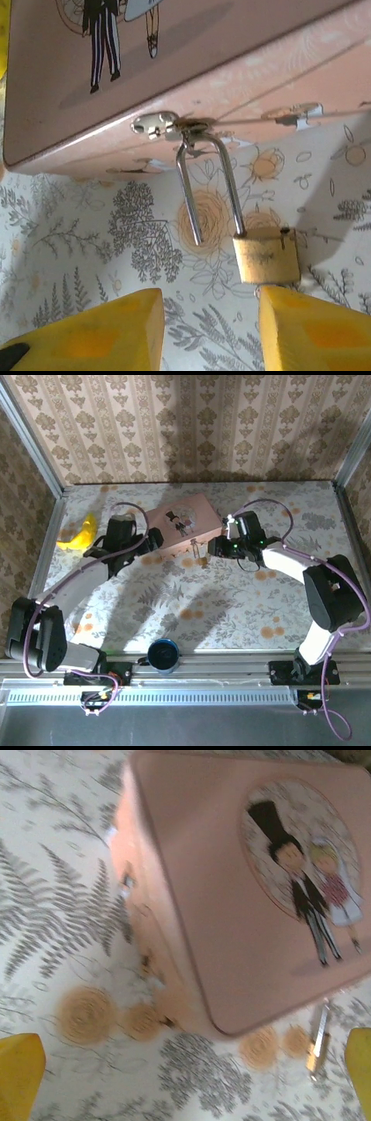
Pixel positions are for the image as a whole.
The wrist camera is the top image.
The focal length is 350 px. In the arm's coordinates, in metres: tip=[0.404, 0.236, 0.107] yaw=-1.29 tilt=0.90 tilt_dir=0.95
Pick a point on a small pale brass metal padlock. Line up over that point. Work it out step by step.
Small pale brass metal padlock: at (266, 255)
Spot straight below the gripper: (327, 279)
Gap right in the image ≈ -0.021 m
Gap up in the image ≈ 0.012 m
Image right, in the arm's axes = (cos(yaw), sin(yaw)) = (cos(-1.29), sin(-1.29)) = (0.277, -0.961)
Image up, in the arm's axes = (-sin(yaw), cos(yaw)) = (0.961, 0.277)
Move = gap right × image right + gap up × image up = -0.021 × (0.277, -0.961) + 0.012 × (0.961, 0.277) = (0.006, 0.024) m
New position = tip + move = (0.404, 0.236) + (0.006, 0.024) = (0.410, 0.260) m
Distance to move = √(0.006² + 0.024²) = 0.025 m
Already lined up (within 0.02 m)? 0.025 ≥ 0.02, so no
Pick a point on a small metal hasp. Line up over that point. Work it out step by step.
Small metal hasp: at (156, 124)
Spot straight below the gripper: (327, 279)
Gap right in the image ≈ -0.038 m
Gap up in the image ≈ 0.065 m
Image right, in the arm's axes = (cos(yaw), sin(yaw)) = (cos(-1.29), sin(-1.29)) = (0.277, -0.961)
Image up, in the arm's axes = (-sin(yaw), cos(yaw)) = (0.961, 0.277)
Move = gap right × image right + gap up × image up = -0.038 × (0.277, -0.961) + 0.065 × (0.961, 0.277) = (0.052, 0.055) m
New position = tip + move = (0.404, 0.236) + (0.052, 0.055) = (0.456, 0.291) m
Distance to move = √(0.052² + 0.055²) = 0.076 m
Already lined up (within 0.02 m)? 0.076 ≥ 0.02, so no
